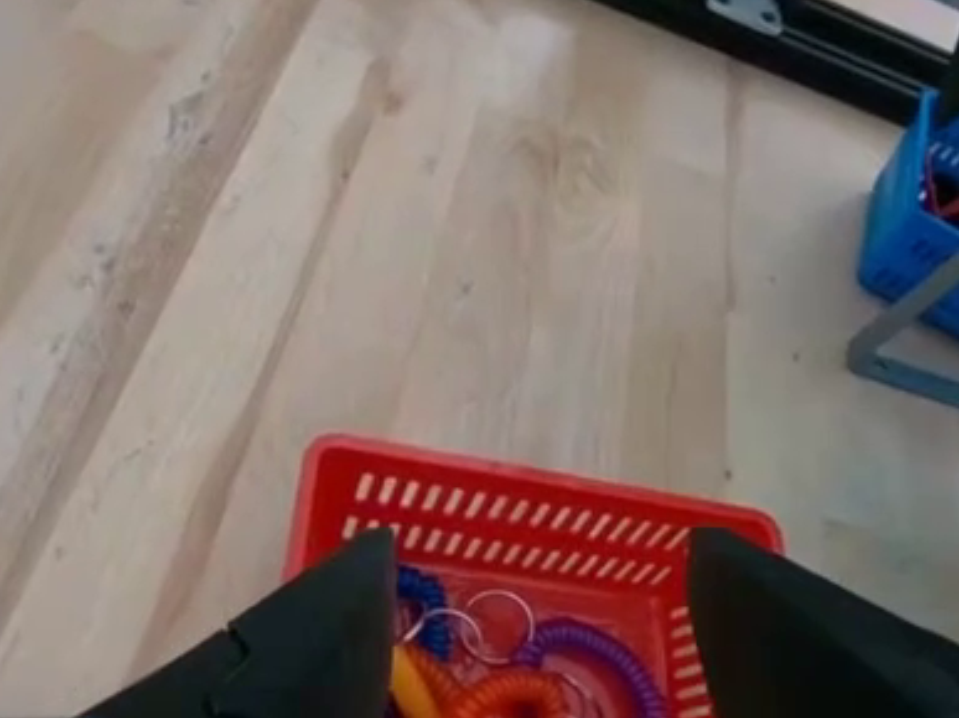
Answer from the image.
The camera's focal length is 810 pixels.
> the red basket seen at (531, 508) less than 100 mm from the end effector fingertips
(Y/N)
N
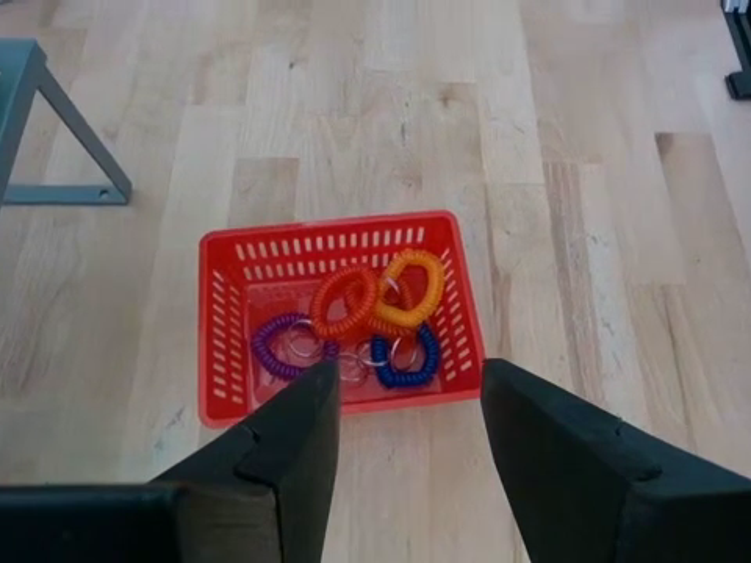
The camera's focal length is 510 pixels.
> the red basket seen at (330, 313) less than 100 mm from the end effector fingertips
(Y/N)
N
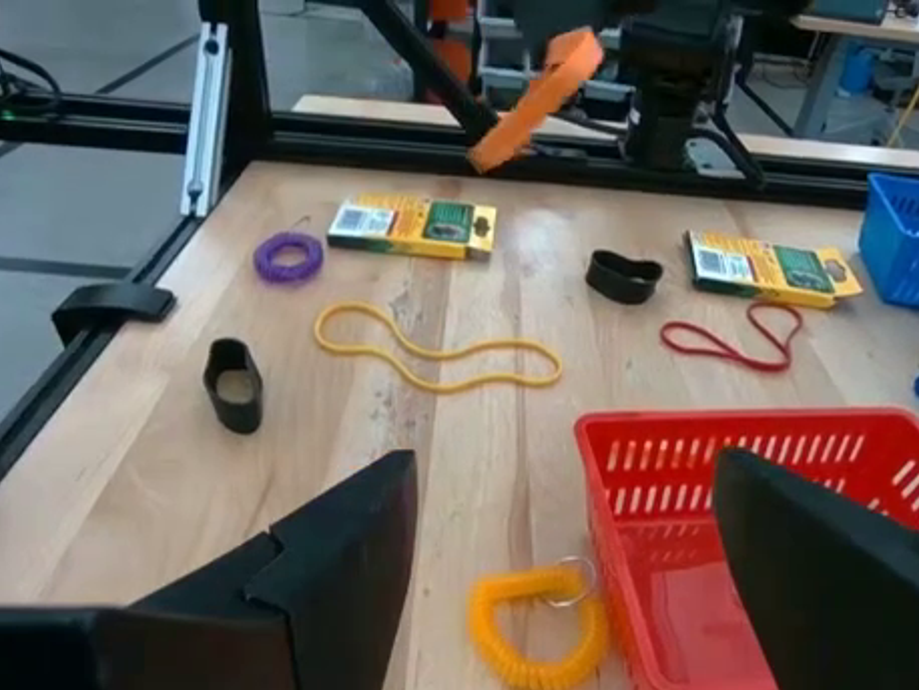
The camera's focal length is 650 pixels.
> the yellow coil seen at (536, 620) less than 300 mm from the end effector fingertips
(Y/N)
Y
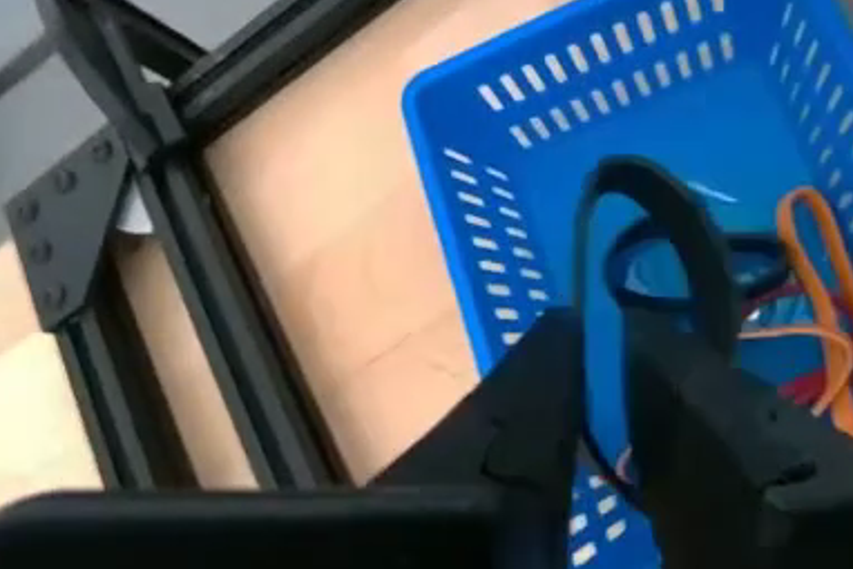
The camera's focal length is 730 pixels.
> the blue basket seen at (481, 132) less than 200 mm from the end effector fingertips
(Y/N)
Y
